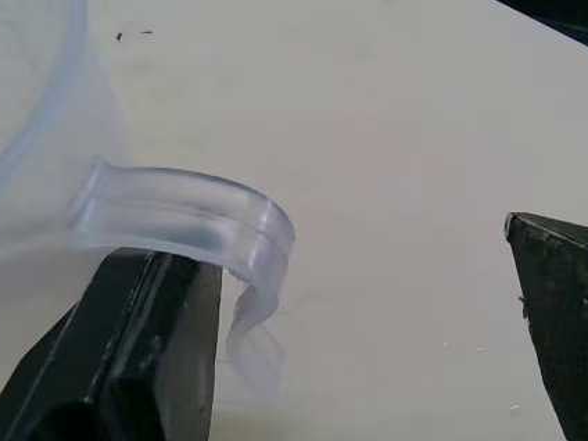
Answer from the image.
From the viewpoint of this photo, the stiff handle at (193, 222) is 73 mm away.
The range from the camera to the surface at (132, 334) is 62 mm.
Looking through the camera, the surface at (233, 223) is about 76 mm away.
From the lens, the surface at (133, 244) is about 72 mm away.
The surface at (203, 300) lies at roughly 77 mm from the camera.
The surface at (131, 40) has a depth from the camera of 198 mm.
